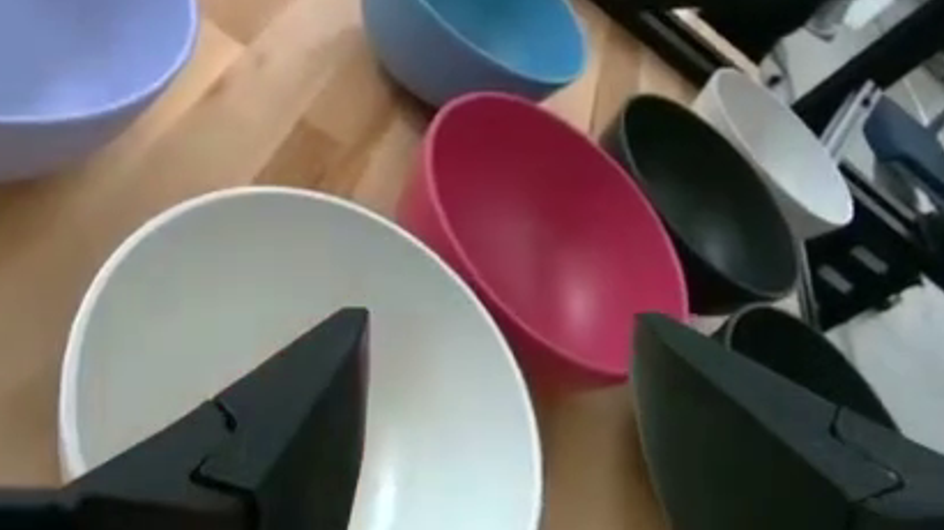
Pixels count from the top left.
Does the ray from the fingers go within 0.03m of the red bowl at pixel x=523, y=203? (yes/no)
no
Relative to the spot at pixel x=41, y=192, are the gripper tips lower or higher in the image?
lower
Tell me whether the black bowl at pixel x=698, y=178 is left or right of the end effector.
right
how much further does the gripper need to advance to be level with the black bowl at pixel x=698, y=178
40.6cm
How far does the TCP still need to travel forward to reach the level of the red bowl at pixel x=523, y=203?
29.7cm
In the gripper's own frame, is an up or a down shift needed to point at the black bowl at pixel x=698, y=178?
down
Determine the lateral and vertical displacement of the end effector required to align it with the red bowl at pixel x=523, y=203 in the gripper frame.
3.3cm to the right, then 7.9cm down
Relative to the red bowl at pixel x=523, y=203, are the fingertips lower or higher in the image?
lower
